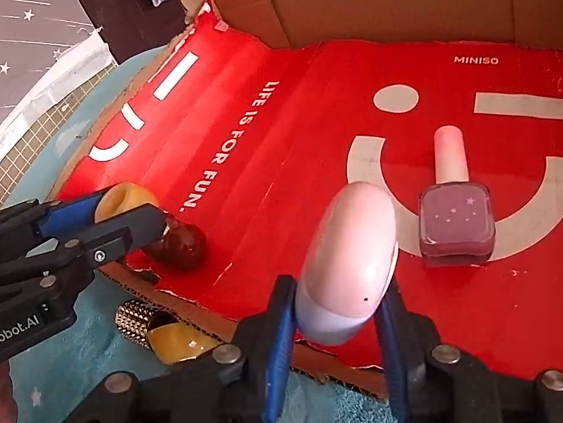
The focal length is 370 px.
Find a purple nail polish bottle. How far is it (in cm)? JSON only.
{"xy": [457, 227], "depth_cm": 15.1}
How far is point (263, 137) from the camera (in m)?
0.26
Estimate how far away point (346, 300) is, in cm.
9.5
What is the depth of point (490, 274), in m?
0.15
